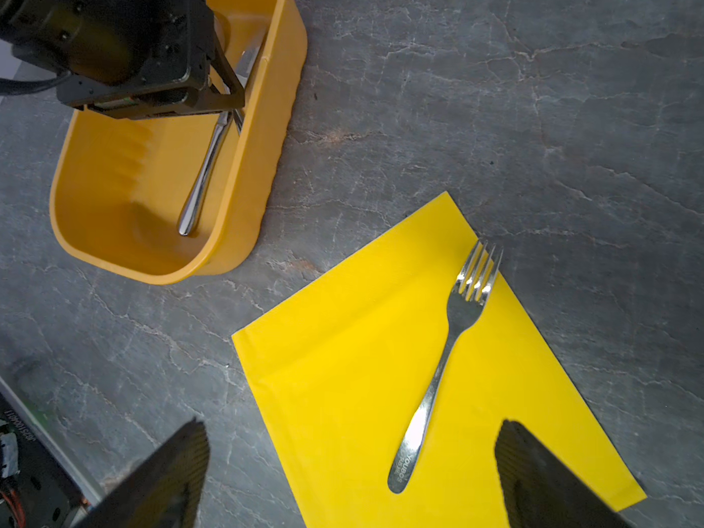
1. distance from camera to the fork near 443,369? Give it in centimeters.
23.1 cm
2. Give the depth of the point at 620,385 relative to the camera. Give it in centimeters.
20.7 cm
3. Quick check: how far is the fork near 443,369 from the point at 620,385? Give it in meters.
0.101 m
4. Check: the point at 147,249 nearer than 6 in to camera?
no
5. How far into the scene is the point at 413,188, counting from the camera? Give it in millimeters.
251 mm
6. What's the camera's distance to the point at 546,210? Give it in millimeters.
225 mm
